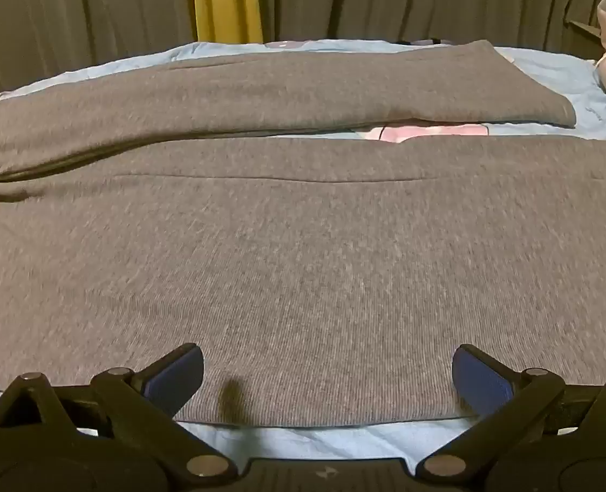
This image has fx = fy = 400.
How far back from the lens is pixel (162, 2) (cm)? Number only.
107.6
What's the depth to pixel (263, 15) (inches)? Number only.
44.5
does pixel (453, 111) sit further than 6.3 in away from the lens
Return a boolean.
true
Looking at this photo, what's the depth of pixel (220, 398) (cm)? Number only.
17.1
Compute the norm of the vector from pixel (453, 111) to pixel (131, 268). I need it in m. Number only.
0.305
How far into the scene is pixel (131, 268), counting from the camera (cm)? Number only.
23.5
